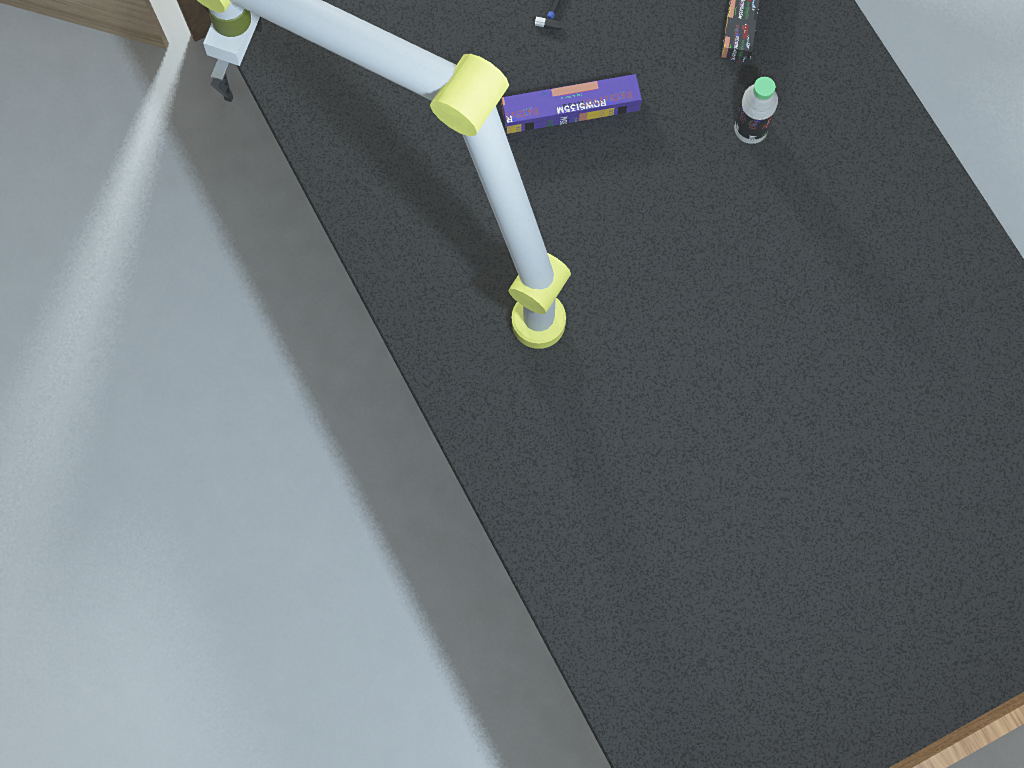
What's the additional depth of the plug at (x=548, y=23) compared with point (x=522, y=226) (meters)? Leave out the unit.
0.50
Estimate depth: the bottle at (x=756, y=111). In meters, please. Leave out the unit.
2.35
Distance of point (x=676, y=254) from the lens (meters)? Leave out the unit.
2.41
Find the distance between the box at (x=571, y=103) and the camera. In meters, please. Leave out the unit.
2.43
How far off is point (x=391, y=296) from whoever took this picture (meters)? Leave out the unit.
2.40
